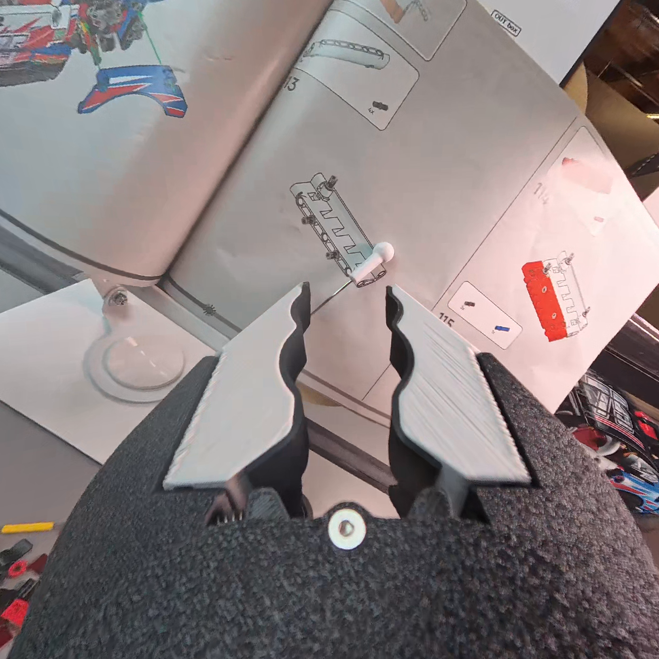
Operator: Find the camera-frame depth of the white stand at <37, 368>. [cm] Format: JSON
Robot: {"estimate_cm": 28.1}
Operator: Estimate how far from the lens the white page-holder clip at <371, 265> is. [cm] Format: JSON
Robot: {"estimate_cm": 15.5}
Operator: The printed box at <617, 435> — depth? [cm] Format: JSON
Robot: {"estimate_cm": 30.1}
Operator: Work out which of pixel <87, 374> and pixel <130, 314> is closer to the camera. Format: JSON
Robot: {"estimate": "pixel <87, 374>"}
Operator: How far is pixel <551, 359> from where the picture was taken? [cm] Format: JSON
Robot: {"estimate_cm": 19.2}
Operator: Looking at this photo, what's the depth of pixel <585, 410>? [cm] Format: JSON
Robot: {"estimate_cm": 30.6}
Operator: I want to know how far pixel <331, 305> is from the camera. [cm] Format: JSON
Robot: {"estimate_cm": 16.3}
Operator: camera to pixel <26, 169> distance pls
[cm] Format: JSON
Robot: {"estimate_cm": 14.2}
